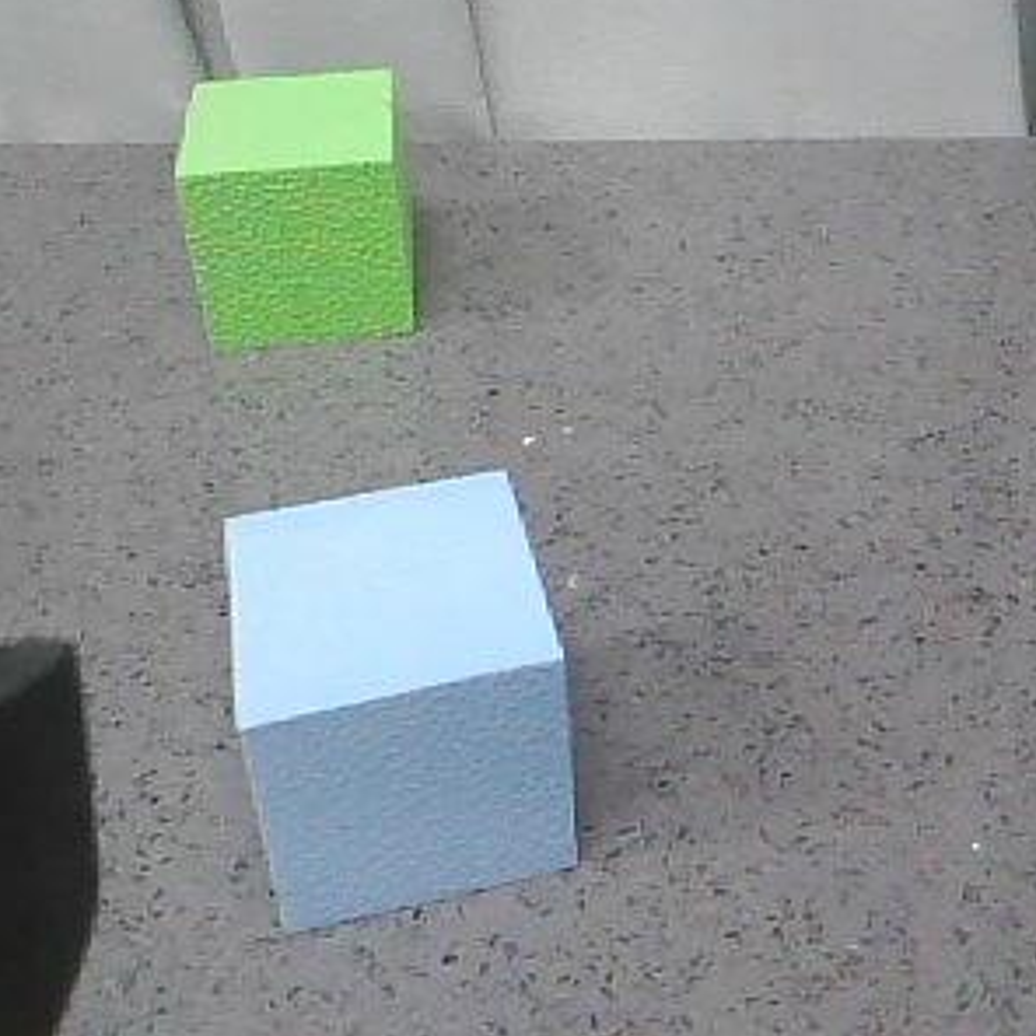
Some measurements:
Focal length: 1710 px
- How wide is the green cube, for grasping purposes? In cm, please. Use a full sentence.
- The green cube measures 6 cm across.
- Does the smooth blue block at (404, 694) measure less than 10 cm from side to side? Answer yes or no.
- Yes
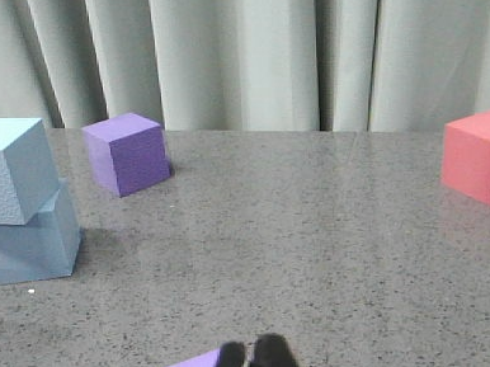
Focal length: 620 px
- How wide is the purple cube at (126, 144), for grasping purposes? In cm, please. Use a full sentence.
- The purple cube at (126, 144) measures 8 cm across.
